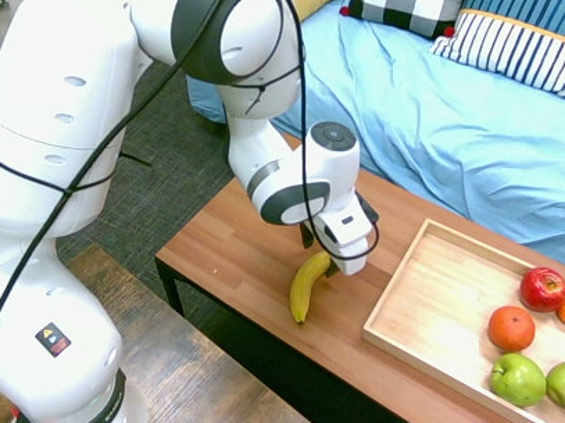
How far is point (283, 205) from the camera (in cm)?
80.0
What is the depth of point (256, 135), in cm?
83.4
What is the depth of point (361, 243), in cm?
92.0
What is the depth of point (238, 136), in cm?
81.2
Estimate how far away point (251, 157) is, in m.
0.846
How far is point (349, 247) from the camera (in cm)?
91.2
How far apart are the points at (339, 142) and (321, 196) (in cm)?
8.3
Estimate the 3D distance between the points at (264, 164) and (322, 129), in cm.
10.1
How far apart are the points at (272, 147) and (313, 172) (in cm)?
8.4
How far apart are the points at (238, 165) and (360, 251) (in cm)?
25.3
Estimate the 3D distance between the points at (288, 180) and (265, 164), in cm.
4.7
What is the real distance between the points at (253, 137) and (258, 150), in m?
0.024
